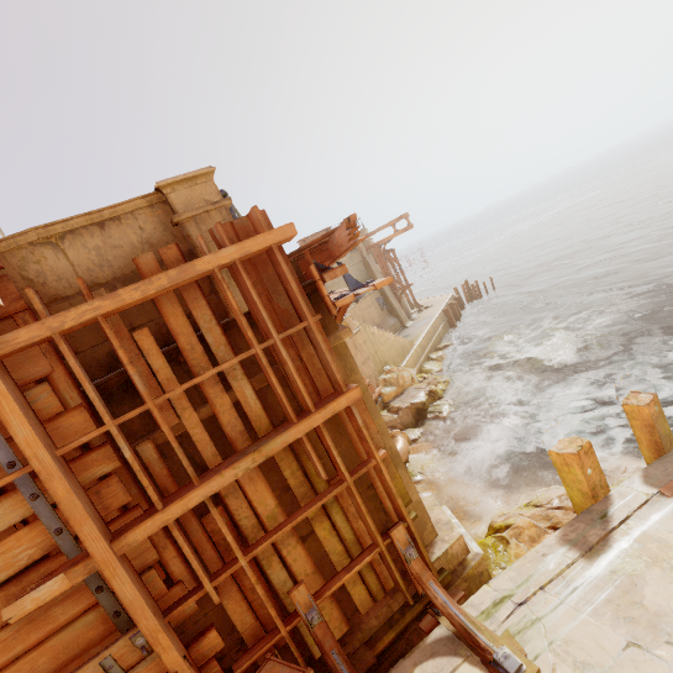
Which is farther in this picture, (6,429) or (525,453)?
(525,453)

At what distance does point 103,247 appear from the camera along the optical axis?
3.80m

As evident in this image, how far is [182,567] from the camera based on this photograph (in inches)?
145

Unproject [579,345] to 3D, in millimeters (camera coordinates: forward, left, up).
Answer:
(16042, -9871, -366)

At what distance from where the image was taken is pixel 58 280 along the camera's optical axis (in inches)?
143

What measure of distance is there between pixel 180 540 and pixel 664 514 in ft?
19.1

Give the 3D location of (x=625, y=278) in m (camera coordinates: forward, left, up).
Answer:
(23.26, -16.91, 3.37)

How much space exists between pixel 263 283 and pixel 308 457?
194cm

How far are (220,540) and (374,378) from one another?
12.1 metres

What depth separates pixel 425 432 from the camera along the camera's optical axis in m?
13.8

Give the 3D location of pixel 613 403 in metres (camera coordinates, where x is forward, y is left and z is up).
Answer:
(12.02, -8.45, -2.05)

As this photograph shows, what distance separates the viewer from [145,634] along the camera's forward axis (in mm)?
3216

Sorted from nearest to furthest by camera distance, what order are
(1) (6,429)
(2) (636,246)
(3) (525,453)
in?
(1) (6,429) → (3) (525,453) → (2) (636,246)

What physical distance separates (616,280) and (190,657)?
27587mm

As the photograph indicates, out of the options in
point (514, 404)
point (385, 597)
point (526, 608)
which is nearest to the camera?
point (526, 608)

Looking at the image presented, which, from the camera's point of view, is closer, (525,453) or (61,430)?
(61,430)

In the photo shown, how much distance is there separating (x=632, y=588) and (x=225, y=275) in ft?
17.7

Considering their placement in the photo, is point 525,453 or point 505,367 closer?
point 525,453

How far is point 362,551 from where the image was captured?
4447mm

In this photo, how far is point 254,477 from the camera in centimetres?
404

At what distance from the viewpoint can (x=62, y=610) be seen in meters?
3.24

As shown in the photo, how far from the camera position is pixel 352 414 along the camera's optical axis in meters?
4.38

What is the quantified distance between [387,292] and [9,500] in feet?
78.6
